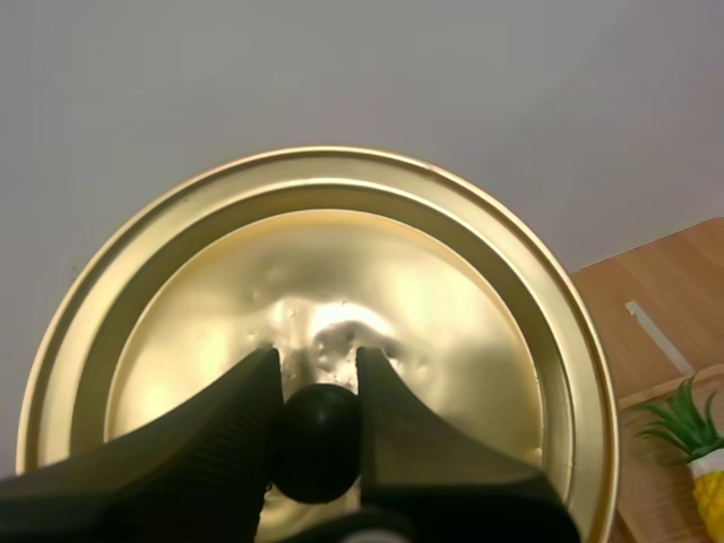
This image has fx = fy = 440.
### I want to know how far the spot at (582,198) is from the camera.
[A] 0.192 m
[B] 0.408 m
B

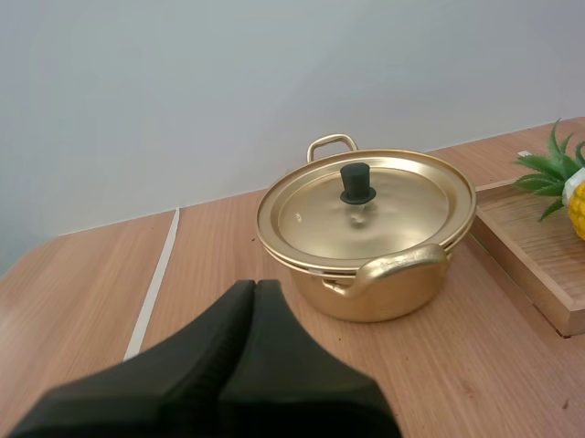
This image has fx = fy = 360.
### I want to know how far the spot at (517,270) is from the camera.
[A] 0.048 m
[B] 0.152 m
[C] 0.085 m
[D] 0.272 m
D

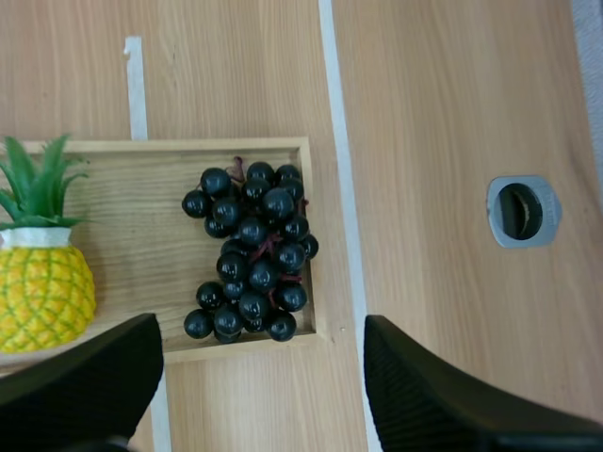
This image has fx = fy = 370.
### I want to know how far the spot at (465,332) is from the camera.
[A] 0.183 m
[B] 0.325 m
B

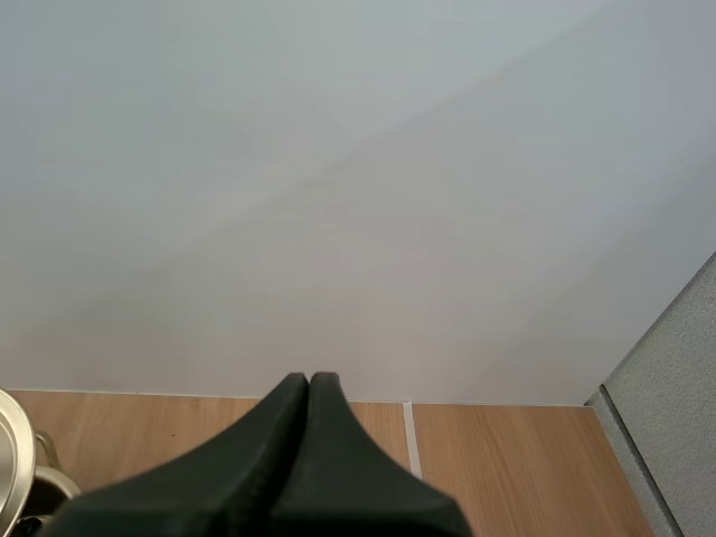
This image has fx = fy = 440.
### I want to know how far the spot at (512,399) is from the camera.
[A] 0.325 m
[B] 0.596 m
B

